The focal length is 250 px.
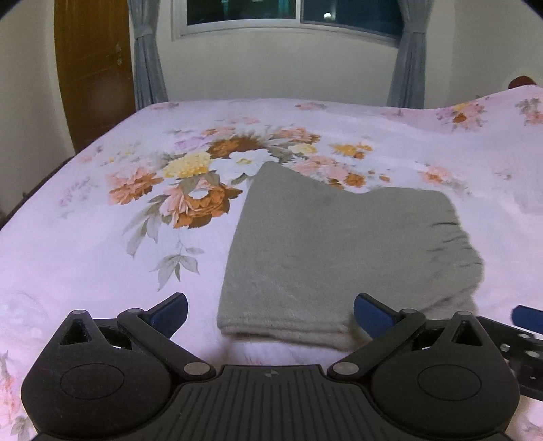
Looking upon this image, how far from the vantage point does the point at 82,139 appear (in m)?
1.733

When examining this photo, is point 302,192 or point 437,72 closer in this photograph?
point 302,192

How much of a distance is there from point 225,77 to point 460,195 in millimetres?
1662

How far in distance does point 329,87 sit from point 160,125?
1312 mm

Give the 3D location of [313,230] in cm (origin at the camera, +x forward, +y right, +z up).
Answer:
(27.2, 4.5, 0.4)

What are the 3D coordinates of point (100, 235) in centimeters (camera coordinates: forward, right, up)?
(32.9, -26.4, -0.1)

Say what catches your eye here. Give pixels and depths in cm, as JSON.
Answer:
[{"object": "floral bedsheet", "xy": [101, 265], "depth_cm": 28.6}]

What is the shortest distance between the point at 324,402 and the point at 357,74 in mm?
1940

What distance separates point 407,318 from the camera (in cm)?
8.6

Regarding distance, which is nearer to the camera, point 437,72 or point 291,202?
point 291,202

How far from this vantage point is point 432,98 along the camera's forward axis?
4.785 feet

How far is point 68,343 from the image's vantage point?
0.206 feet

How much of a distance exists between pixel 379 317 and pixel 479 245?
0.349 meters

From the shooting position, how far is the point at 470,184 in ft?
1.452

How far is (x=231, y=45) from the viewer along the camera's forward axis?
1.369 meters

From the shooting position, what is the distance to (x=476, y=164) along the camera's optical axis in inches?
19.91

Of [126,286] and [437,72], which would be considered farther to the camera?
[437,72]

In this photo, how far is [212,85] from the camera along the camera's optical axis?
1542mm
